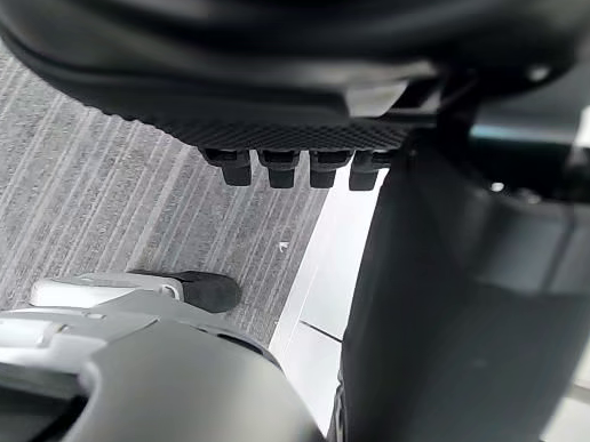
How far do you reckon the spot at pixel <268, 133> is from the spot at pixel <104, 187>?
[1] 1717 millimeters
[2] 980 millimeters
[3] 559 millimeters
3

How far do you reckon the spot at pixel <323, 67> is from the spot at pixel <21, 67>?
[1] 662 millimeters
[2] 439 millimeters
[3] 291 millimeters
1

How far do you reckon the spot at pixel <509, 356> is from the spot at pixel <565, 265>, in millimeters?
16 millimeters.

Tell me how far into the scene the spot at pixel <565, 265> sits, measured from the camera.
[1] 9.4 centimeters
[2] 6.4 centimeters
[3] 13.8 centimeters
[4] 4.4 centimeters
4

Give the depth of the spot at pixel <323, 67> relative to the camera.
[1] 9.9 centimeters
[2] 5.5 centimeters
2

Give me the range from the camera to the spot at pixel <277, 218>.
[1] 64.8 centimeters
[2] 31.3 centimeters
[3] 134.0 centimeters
1

